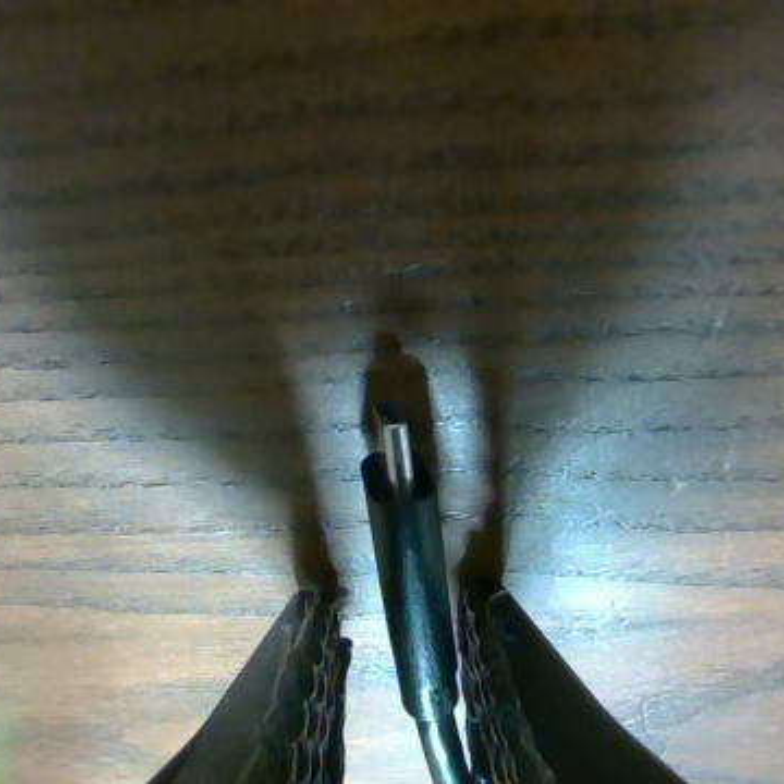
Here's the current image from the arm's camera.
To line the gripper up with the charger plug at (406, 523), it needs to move 0.3 centimetres right.
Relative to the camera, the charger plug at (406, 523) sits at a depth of 7.9 centimetres.
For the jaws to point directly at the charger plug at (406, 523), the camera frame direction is up.
